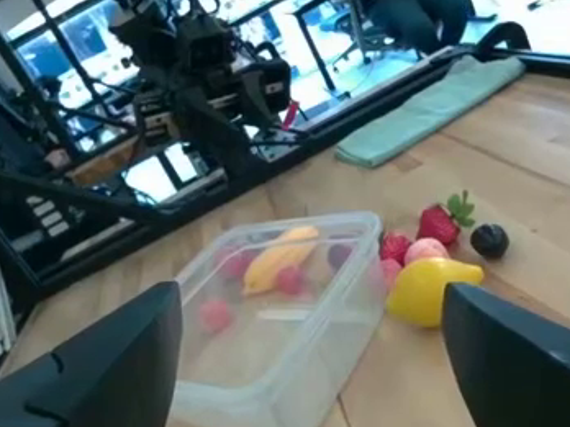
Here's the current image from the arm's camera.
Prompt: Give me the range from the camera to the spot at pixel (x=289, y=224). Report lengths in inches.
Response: Maybe 16 in.

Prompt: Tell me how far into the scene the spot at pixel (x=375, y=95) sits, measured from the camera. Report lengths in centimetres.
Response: Roughly 79 cm.

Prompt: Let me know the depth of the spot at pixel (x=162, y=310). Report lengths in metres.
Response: Close to 0.09 m.

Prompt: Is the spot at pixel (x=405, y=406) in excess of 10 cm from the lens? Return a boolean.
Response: True

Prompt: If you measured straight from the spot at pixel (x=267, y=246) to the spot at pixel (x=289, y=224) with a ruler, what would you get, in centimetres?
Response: It comes to 4 cm.

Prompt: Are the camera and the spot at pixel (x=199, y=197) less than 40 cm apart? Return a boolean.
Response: False

